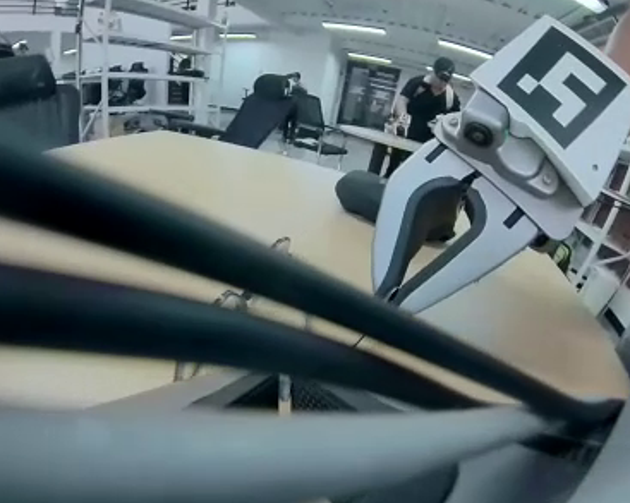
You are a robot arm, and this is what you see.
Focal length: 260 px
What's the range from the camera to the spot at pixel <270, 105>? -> Estimated at 136.2cm.
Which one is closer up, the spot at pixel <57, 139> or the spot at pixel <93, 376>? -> That's the spot at pixel <93, 376>.
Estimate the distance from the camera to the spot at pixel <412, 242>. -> Approximately 17.6cm.
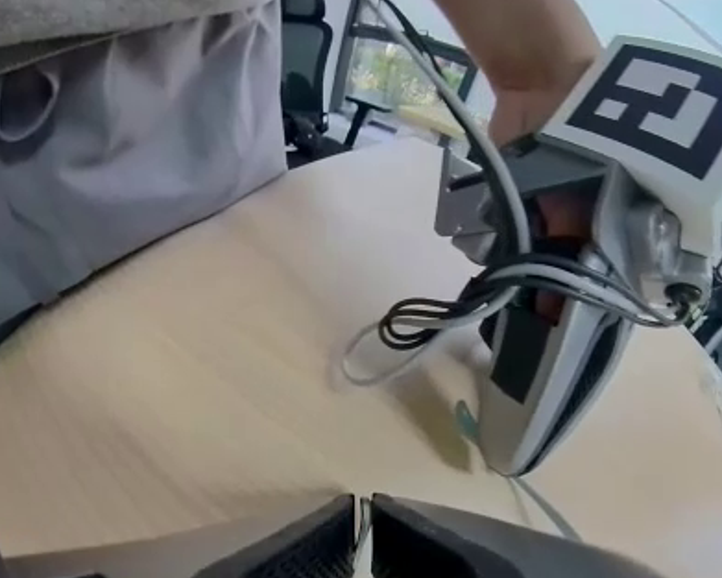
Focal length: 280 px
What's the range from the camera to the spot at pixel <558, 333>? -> Estimated at 9.8cm.
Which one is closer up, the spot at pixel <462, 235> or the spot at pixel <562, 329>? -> That's the spot at pixel <562, 329>.
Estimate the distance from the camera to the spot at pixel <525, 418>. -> Approximately 10.6cm.
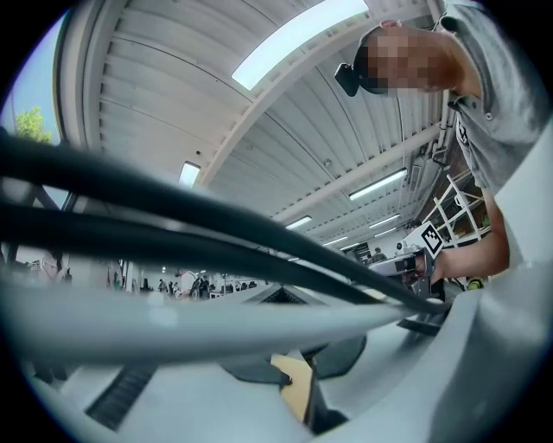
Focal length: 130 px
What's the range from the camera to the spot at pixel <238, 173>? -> Estimated at 198.1cm.
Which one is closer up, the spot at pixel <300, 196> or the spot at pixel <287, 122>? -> That's the spot at pixel <287, 122>.
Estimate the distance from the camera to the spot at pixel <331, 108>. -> Approximately 119.2cm.
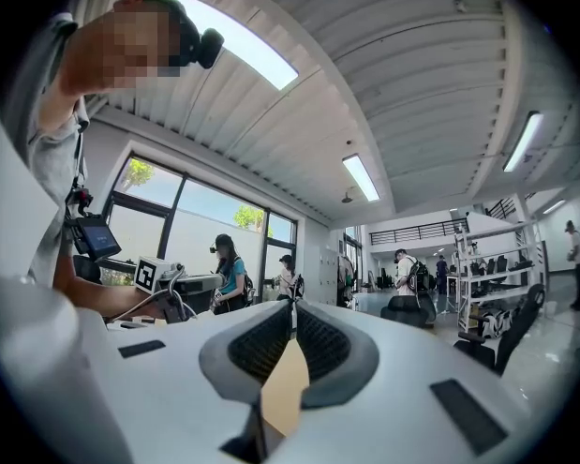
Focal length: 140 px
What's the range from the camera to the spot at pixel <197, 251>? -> Estimated at 190.5cm.
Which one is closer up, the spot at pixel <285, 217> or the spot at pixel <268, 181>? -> That's the spot at pixel <268, 181>.
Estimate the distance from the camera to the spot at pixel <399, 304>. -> Approximately 120.6cm.
